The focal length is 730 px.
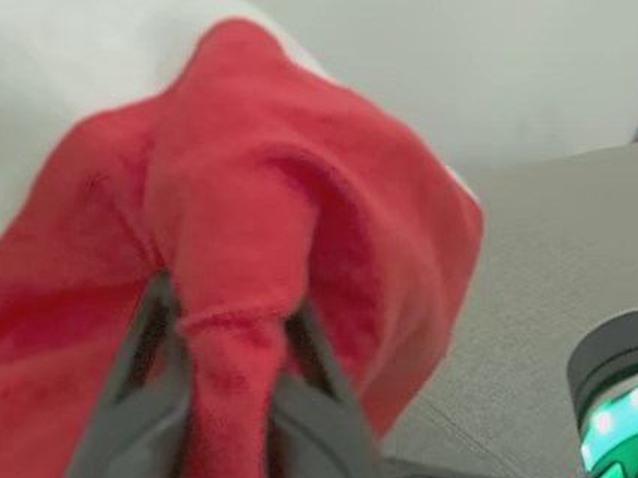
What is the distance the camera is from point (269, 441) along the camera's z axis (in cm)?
8.0

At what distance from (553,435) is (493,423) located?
3.7cm

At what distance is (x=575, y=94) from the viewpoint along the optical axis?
1472mm

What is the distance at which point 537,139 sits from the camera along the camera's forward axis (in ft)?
4.767

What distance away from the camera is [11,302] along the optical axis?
115 millimetres

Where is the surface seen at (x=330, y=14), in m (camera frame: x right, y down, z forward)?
(0.014, -0.276, 0.903)

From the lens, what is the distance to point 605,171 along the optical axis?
99.4 centimetres

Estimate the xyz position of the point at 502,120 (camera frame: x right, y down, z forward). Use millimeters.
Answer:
(313, -206, 1319)

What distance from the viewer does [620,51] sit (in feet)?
4.976

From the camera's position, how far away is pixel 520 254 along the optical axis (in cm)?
68.5

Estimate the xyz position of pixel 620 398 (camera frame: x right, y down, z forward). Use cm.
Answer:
(7.1, 3.8, 18.4)

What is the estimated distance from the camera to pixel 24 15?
116 millimetres

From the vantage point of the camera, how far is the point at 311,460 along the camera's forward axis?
74 mm
